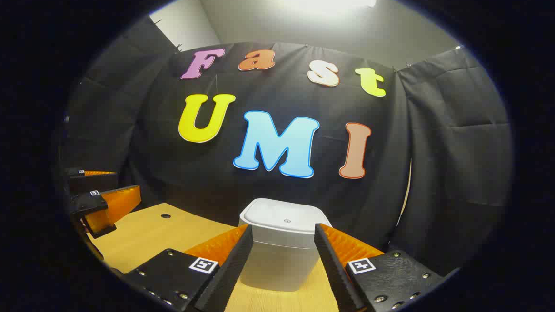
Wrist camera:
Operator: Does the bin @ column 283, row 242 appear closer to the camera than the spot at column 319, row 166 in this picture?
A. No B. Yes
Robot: B
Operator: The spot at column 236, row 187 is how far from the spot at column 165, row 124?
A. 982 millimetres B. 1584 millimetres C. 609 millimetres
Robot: C
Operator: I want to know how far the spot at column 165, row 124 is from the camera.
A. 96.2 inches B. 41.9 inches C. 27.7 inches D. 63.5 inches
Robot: C
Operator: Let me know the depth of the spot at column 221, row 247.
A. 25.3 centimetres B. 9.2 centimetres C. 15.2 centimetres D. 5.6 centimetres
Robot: B
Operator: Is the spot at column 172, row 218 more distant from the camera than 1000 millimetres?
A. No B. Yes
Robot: A
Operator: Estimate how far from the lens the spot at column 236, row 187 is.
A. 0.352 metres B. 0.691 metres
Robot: B
